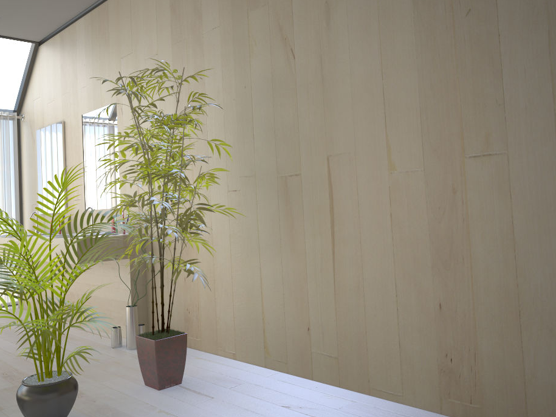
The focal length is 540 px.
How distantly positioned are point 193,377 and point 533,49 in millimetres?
2331

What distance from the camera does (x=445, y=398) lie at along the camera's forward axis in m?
2.34

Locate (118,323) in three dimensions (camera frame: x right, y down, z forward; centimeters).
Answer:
(-121, 87, 411)

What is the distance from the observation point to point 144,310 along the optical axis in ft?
13.3

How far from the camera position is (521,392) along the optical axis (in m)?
2.12

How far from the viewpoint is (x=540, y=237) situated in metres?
2.03

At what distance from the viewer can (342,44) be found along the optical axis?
104 inches

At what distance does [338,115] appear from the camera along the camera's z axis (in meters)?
2.69

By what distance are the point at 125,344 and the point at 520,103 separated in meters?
3.02

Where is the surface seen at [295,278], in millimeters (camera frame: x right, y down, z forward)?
(92, 377, 2952)

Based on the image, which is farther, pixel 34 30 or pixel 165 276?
pixel 34 30

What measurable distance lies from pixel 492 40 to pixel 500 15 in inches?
3.8

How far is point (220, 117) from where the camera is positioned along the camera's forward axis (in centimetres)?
337

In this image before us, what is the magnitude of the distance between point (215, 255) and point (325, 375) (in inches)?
41.7

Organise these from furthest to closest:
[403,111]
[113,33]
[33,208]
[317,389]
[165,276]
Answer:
[33,208] > [113,33] > [165,276] > [317,389] > [403,111]

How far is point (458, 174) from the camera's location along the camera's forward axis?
7.39 feet

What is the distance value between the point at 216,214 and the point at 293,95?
0.96 metres

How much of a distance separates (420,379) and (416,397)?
0.09m

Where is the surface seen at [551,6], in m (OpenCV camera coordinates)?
(1.00, -0.74, 1.96)

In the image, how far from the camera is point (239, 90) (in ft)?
10.6

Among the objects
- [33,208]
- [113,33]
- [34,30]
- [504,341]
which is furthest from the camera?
[33,208]

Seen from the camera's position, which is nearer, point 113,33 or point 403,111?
point 403,111

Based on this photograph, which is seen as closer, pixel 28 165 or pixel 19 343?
pixel 19 343
